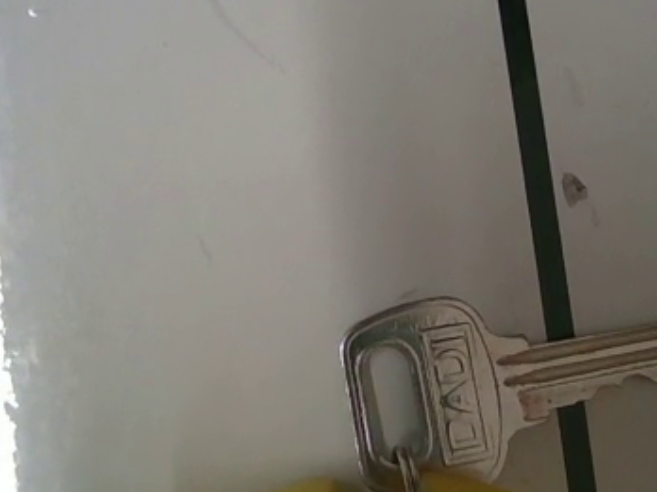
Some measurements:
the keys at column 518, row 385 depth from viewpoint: 10 centimetres.
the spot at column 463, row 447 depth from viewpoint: 10 centimetres.
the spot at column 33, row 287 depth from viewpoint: 9 centimetres.
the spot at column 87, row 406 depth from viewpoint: 9 centimetres.
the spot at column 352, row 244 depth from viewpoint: 10 centimetres.
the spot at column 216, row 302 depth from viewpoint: 10 centimetres.
